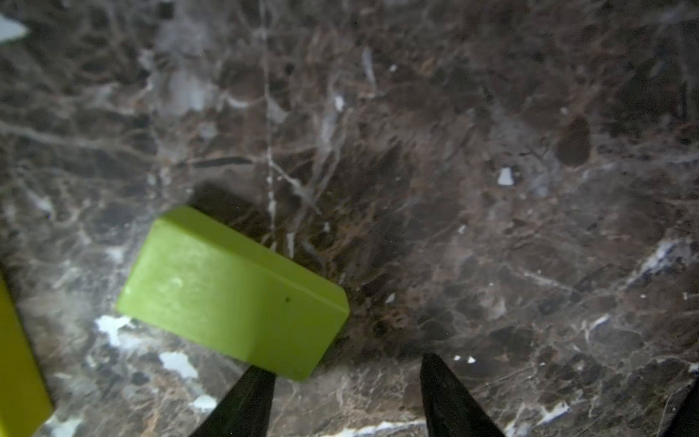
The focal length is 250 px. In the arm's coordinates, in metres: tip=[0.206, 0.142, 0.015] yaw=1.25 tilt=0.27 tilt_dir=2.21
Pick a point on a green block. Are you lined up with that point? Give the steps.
Green block: pixel (233, 288)
Where the gripper would land: (345, 351)
Offset right in the image ≈ -0.035 m
Offset up in the image ≈ 0.038 m
Image right, in the arm's axes = (cos(yaw), sin(yaw)) = (cos(1.25), sin(1.25)) = (0.315, 0.949)
Image up, in the arm's axes = (-sin(yaw), cos(yaw)) = (-0.949, 0.315)
Move = offset right · image right + offset up · image up = -0.035 · (0.315, 0.949) + 0.038 · (-0.949, 0.315) = (-0.047, -0.021) m
Goal = tip + move = (0.206, 0.142) + (-0.047, -0.021) = (0.159, 0.121) m
Length of the move = √((-0.047)² + (-0.021)²) = 0.051 m
Lined up (within 0.02 m)? 0.051 ≥ 0.02, so no
